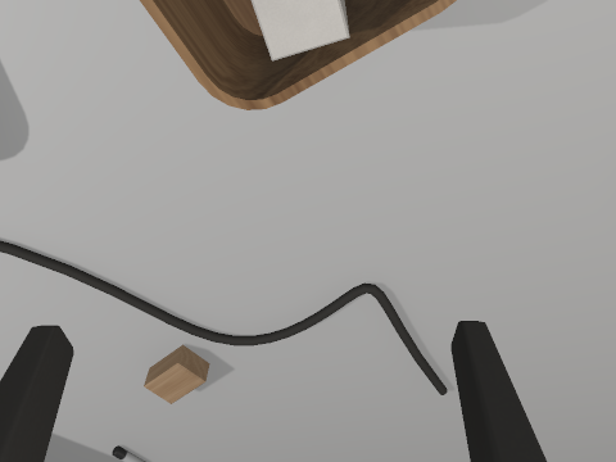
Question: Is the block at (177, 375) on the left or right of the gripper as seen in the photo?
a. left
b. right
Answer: a

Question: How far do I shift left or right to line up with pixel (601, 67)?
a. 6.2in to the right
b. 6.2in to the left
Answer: a

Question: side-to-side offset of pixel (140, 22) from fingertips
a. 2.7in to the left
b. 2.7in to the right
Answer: a

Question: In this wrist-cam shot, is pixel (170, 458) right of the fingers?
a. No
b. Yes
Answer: a

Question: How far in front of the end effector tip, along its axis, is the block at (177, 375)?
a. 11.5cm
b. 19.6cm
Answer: a

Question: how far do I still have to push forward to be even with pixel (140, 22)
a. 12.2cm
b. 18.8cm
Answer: b

